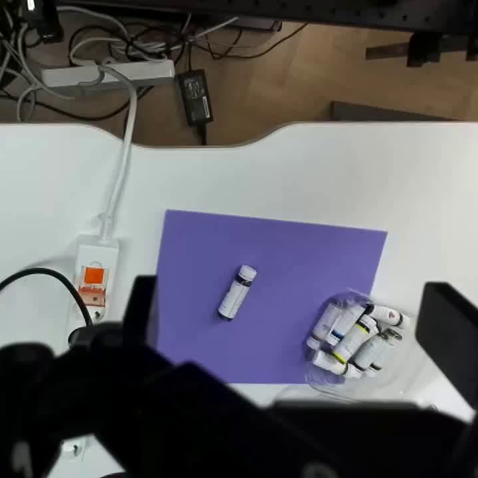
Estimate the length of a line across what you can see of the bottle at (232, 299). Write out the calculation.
True span ≈ 8.1 cm
Edges: (223, 319), (250, 267)
Apparent span = √((250 - 223)² + (319 - 267)²) = 59 px
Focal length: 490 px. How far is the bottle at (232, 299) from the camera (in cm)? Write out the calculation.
Depth = focal length × true span / apparent span = 490 × 8.1 / 59 = 67.3 cm
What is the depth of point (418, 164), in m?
0.683
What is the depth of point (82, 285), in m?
0.600
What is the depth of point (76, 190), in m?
0.588
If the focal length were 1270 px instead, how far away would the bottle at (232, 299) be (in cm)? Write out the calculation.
Depth = focal length × true span / apparent span = 1270 × 8.1 / 59 = 174.4 cm
